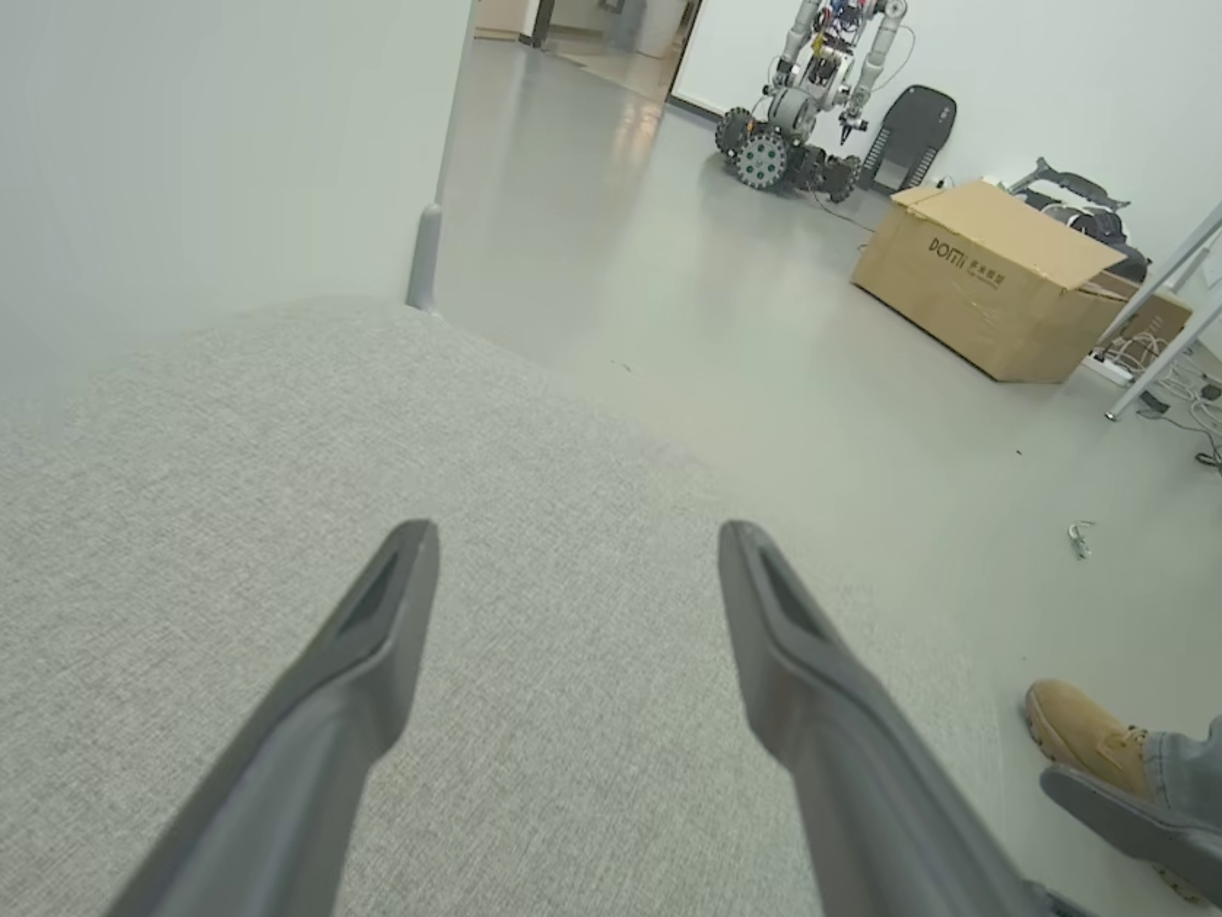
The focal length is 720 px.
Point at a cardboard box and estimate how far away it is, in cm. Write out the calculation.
Location: (993, 278)
Endpoints: (885, 215), (1097, 340)
Size in pixels = √((1097 − 885)² + (340 − 215)²) = 246 px
Actual size ≈ 66.6 cm
Depth = focal length × actual size ÷ size in pixels = 720 × 66.6 ÷ 246 = 194.9 cm
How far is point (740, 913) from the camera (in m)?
0.226
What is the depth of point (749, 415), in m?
1.411
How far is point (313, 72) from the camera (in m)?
0.735
